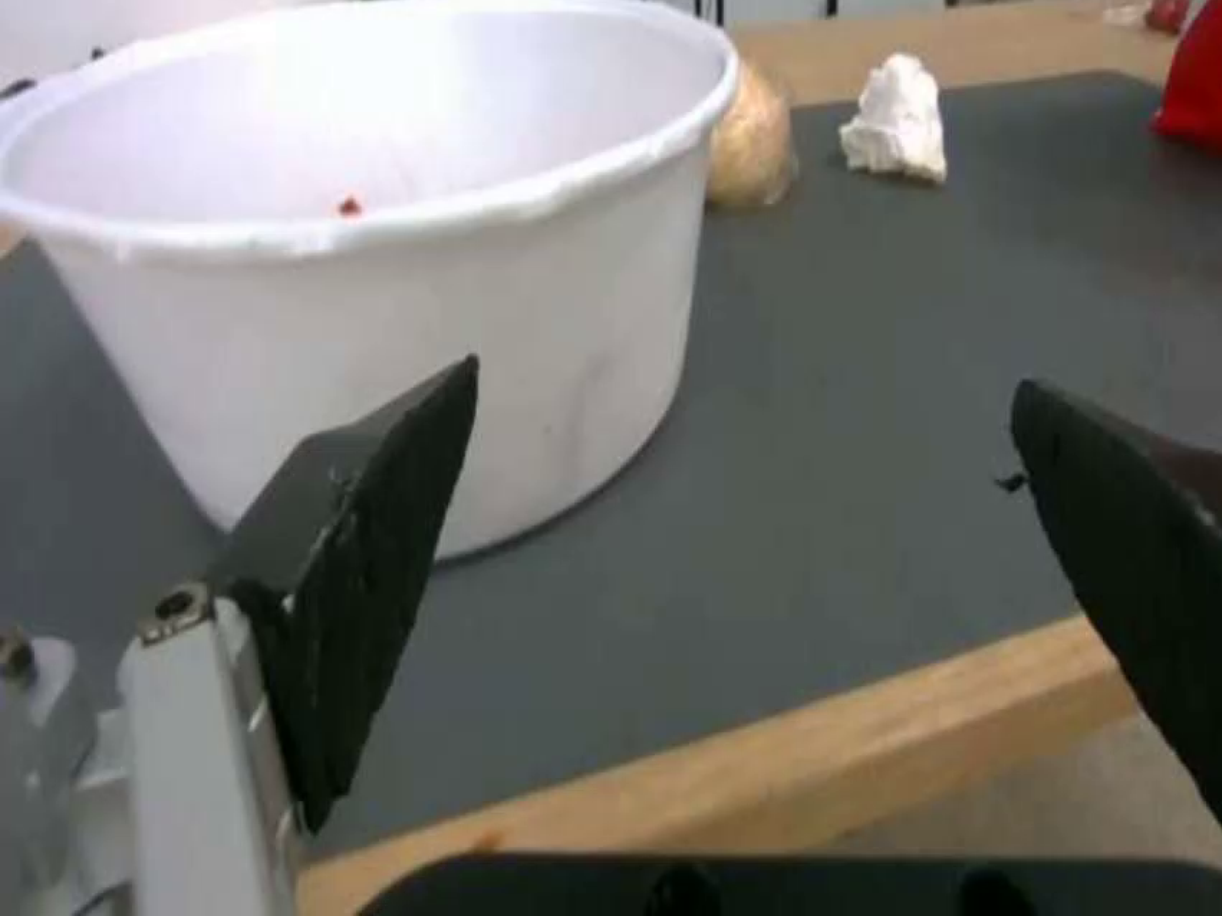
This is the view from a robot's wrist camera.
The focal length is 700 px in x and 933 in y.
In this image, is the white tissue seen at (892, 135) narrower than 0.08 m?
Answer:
Yes.
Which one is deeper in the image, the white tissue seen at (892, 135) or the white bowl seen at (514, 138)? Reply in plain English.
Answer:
Looks like the white tissue.
